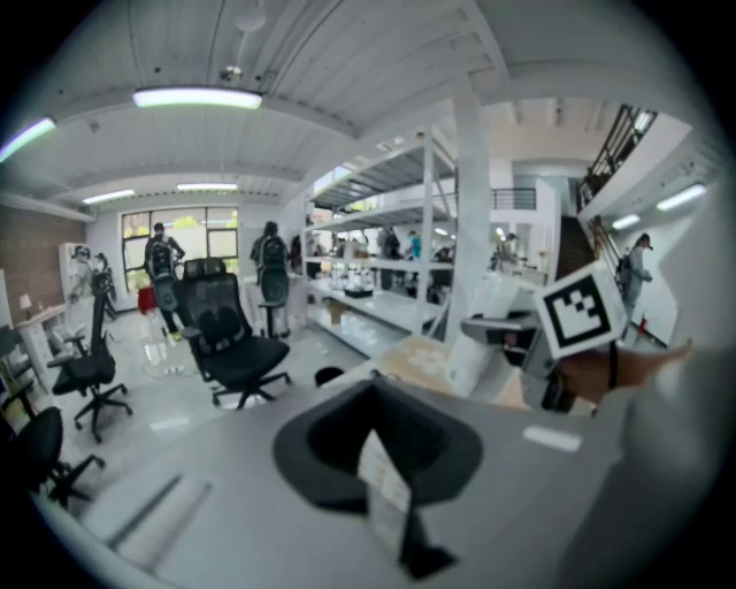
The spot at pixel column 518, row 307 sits 0.204 m from the camera.
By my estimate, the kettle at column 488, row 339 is 0.179 m from the camera.
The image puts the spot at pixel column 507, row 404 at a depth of 0.435 m.
